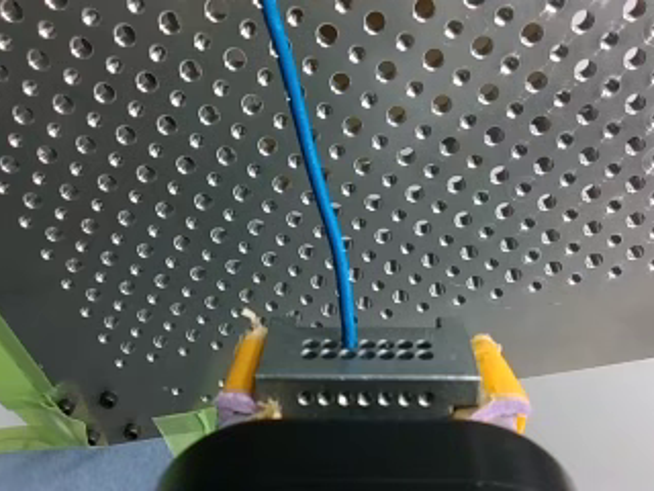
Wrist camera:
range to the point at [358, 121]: 11 inches.
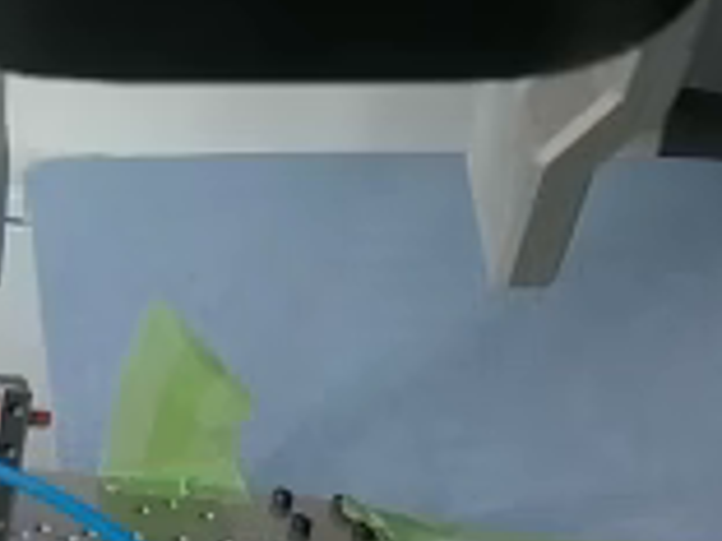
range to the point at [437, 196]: 44 inches.
